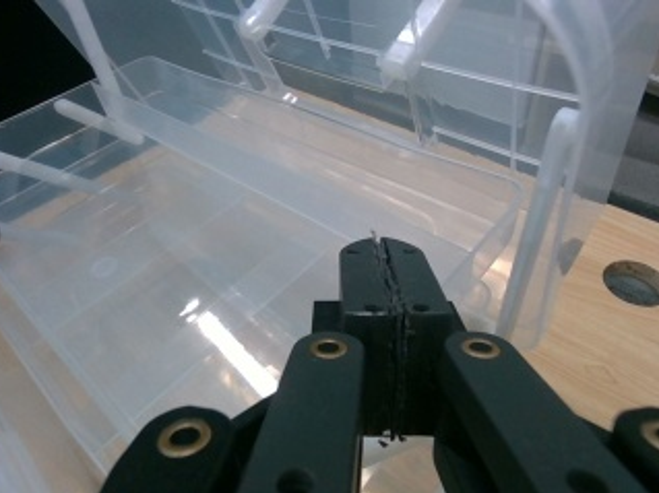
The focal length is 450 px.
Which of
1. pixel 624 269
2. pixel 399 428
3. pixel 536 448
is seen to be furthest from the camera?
pixel 624 269

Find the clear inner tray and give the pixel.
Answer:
[244,258]

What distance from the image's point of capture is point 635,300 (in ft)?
1.154

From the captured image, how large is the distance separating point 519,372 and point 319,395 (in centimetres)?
3.0

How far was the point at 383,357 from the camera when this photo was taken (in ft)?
0.273

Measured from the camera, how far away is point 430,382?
0.275 feet

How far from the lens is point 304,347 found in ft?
0.239

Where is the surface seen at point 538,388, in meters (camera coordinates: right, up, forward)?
(0.029, -0.020, 0.061)

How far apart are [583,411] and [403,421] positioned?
0.273 meters

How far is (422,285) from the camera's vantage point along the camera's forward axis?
0.092 metres

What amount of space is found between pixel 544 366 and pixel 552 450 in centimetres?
30.7

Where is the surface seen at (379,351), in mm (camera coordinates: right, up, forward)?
(9, -19, 83)

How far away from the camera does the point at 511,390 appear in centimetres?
6.1

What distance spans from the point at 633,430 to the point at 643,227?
43.3 centimetres

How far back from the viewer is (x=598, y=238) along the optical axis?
0.402 metres

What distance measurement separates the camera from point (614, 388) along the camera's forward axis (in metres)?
0.302

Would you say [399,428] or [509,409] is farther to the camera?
[399,428]

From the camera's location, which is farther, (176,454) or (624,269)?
(624,269)
